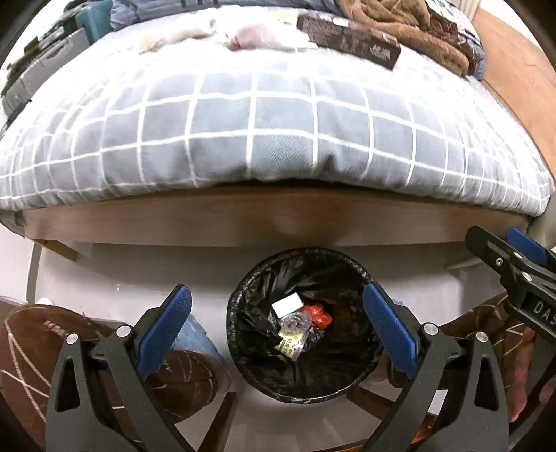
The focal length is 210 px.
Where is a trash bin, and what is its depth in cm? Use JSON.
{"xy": [302, 327], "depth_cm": 48.3}
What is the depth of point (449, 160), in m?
0.163
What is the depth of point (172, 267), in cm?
58.4
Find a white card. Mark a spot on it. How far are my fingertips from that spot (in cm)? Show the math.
Where the fingertips would meet: at (275, 284), depth ≈ 13.1 cm
White card: at (287, 304), depth ≈ 50.9 cm
Ahead = object depth - fingertip depth = 50.9 - 13.1 = 37.8 cm
Right of the fingertips ≈ 2.8 cm
Down from the fingertips ≈ 15.5 cm
Distance = √(ahead² + right² + down²) = √(37.8² + 2.8² + 15.5²) = 41.0 cm
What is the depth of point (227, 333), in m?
0.307
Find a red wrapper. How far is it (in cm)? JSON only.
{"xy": [317, 315], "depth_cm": 50.6}
